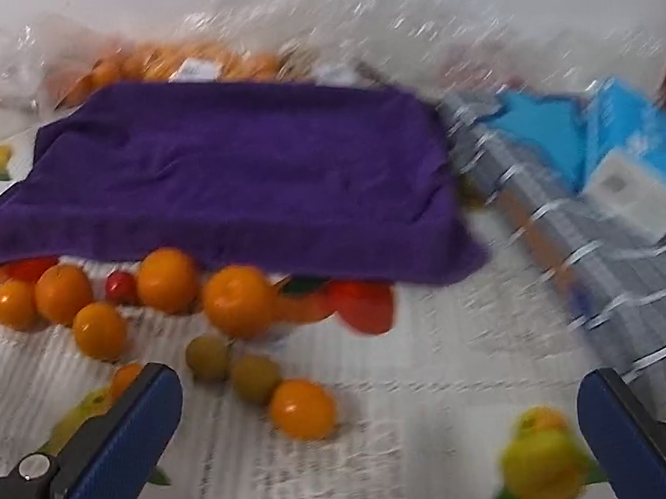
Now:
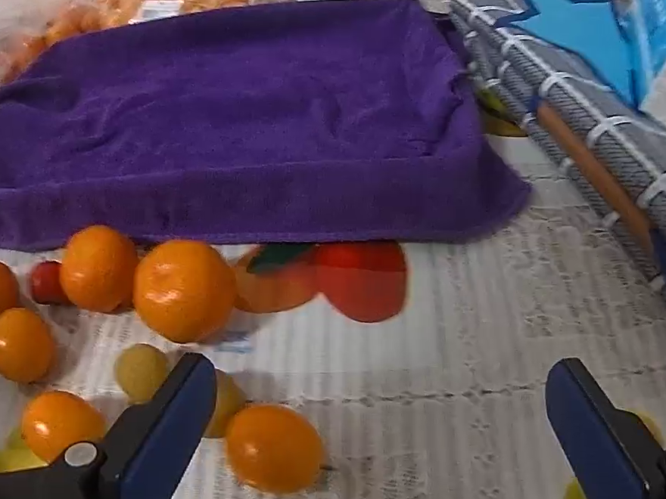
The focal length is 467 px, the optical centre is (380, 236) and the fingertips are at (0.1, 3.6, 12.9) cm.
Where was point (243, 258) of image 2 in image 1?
[278, 283]
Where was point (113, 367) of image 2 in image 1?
[182, 352]
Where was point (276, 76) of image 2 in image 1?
[300, 146]
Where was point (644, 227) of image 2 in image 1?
[566, 284]
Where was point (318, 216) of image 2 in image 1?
[335, 259]
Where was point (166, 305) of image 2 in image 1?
[229, 310]
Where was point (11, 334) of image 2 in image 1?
[93, 322]
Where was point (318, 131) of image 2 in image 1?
[333, 195]
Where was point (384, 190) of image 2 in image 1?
[382, 246]
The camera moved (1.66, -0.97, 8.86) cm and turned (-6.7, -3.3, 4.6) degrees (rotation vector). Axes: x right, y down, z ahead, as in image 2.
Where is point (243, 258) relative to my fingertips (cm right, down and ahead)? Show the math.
Match in image 1: (278, 283)
Lens distortion: small
Without the rotation = (278, 283) rotated by (6.7, 3.3, -4.6) degrees = (308, 235)
Parallax in x = 308 − 243 = 65 px
Pixels from centre = 308 − 380 = -72 px
Depth = (focal length × move right − pixels from centre × move ahead) ÷ parallax = (467 × 1.66 − (-72) × 8.86) ÷ 65 = (775.22 − (-637.92)) ÷ 65 = 1413.14 ÷ 65 = 21.7 cm
Right of the camera ≈ -6.6 cm
Down from the camera ≈ 1.0 cm
From the fingertips = (right, down, depth) − fingertips = (-6.6, 1.0, 21.7) − (0.1, 3.6, 12.9) = (-6.7, -2.6, 8.8) cm
Would closing now pinch that exact spot? no
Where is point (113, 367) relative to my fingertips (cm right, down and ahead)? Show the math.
Match in image 1: (182, 352)
Lens distortion: too large to triangulate
Depth ≈ 17.6 cm
Right of the camera ≈ -11.7 cm
Down from the camera ≈ 5.8 cm
From the fingertips = (right, down, depth) − fingertips = (-11.7, 5.8, 17.6) − (0.1, 3.6, 12.9) = (-11.8, 2.2, 4.7) cm
Would closing now pinch that exact spot? no
